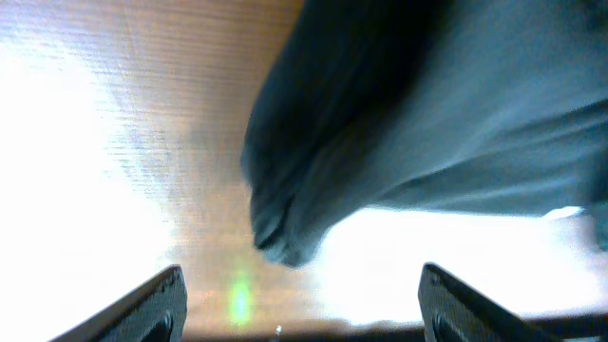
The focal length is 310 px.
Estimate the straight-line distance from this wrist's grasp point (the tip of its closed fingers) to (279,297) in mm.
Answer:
122

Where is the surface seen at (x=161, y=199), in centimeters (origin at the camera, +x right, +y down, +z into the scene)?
(-6.0, 1.1, 12.8)

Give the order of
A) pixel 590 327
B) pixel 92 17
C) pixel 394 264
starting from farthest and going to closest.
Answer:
pixel 590 327 → pixel 394 264 → pixel 92 17

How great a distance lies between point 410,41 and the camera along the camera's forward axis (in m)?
0.085

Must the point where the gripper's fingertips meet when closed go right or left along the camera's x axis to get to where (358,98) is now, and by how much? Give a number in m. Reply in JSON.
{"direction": "right", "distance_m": 0.018}

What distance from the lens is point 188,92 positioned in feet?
0.318

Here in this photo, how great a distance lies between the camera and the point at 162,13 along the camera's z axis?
0.081 m

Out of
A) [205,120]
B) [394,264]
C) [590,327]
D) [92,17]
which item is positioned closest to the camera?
[92,17]

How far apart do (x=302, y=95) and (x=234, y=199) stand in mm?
60

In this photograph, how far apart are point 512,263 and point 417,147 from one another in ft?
0.534

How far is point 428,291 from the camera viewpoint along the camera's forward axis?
8.8cm

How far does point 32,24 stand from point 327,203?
99 millimetres

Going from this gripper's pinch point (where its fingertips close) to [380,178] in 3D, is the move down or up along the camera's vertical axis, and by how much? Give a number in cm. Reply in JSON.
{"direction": "up", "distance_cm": 3.1}

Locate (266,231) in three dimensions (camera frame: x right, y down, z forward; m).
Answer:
(-0.016, 0.025, 0.130)

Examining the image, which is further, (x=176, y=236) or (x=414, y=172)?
(x=176, y=236)

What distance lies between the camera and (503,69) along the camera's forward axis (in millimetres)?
93

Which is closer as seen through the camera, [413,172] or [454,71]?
[454,71]

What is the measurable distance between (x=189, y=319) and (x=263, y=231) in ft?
0.432

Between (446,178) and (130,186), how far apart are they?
129 millimetres

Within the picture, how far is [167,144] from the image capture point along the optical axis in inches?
4.33

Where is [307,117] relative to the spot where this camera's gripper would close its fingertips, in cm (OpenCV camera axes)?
(0.2, -5.1, 0.5)

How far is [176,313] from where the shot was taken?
0.289 feet

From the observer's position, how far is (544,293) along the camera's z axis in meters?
0.256

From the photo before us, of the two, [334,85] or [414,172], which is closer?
[334,85]

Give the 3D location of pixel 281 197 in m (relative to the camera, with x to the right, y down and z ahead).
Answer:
(-0.009, 0.010, 0.119)

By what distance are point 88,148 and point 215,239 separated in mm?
69

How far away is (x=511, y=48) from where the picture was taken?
89mm
